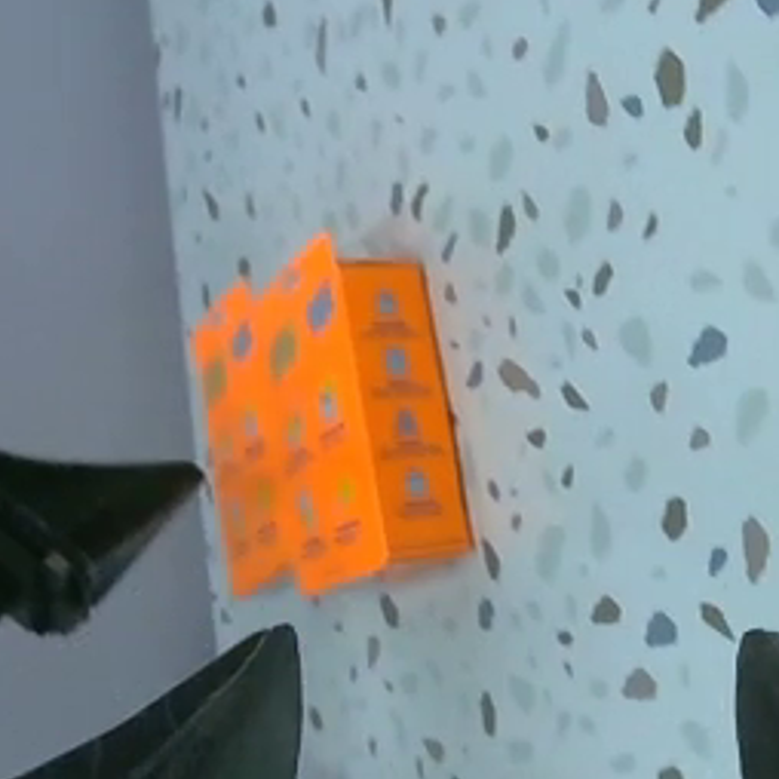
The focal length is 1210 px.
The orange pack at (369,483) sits 0.512 m from the camera.
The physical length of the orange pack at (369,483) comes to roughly 0.148 m.
